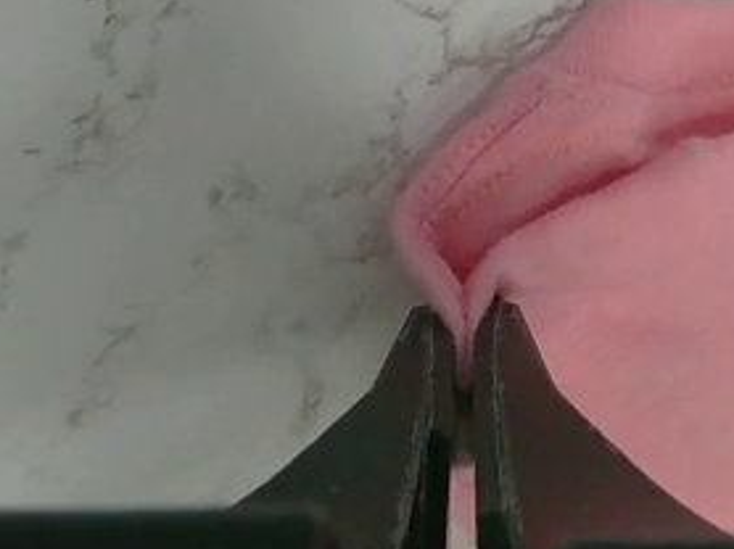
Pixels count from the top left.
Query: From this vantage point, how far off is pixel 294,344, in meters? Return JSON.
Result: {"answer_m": 0.150}
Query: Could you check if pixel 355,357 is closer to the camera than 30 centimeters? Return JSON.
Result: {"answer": true}
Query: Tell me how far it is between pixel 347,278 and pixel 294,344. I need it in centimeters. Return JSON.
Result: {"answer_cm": 1.2}
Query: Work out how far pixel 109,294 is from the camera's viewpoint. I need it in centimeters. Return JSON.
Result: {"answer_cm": 13.6}
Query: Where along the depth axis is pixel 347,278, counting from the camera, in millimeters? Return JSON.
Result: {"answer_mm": 150}
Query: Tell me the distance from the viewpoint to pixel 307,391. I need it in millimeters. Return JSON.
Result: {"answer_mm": 153}
